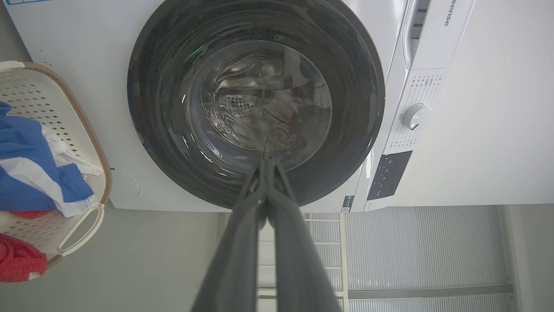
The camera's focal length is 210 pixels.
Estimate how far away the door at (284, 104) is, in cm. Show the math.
Physical size ≈ 48.2 cm
Endpoints: (128, 104), (383, 104)
Size in the image = 383 − 128 = 255 px
Depth = focal length × physical size / size in the image = 210 × 48.2 / 255 = 39.7 cm
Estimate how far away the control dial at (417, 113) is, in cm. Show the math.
Physical size ≈ 5.8 cm
Endpoints: (409, 128), (423, 103)
Size in the image = √((423 − 409)² + (128 − 103)²) = 29 px
Depth = focal length × physical size / size in the image = 210 × 5.8 / 29 = 42.0 cm
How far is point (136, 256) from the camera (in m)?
0.744
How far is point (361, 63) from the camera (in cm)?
35.7
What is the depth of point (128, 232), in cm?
71.5
